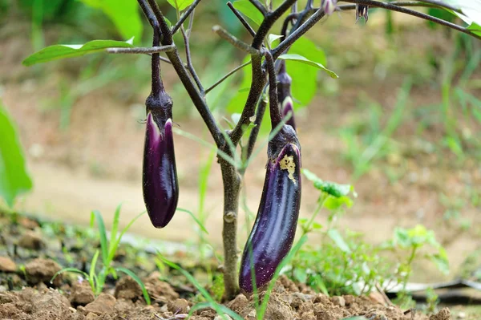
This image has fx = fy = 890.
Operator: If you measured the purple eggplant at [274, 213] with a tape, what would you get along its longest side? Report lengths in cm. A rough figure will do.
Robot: about 17 cm
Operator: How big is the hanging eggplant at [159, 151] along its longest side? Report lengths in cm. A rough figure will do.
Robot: about 21 cm
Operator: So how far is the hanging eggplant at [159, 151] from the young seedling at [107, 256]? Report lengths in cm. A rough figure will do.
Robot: about 24 cm
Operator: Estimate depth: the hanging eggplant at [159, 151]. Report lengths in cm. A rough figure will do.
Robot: about 93 cm
